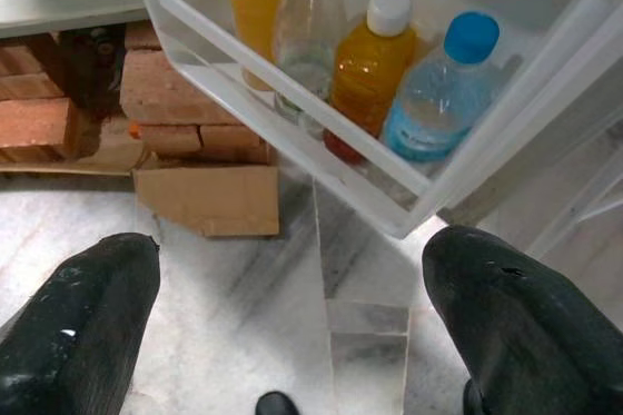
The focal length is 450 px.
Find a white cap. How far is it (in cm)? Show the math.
Location: (389, 5)
Opposite edges: (368, 10), (411, 10)
Size in the image = 411 - 368 = 43 px
Actual size ~ 2.9 cm
Depth = focal length * actual size / size in the image = 450 * 2.9 / 43 = 30.3 cm
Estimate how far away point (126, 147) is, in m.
0.795
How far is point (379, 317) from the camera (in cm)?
71.0
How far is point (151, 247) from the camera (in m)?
0.101
